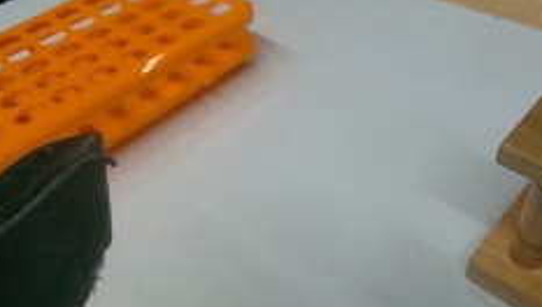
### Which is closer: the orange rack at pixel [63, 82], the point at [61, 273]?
The point at [61, 273].

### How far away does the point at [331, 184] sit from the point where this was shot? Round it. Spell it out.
Twenty-eight centimetres.

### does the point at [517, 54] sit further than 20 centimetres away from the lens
Yes.

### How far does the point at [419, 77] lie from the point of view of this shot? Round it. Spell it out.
Thirty-three centimetres.

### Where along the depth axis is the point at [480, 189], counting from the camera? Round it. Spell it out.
Twenty-six centimetres.

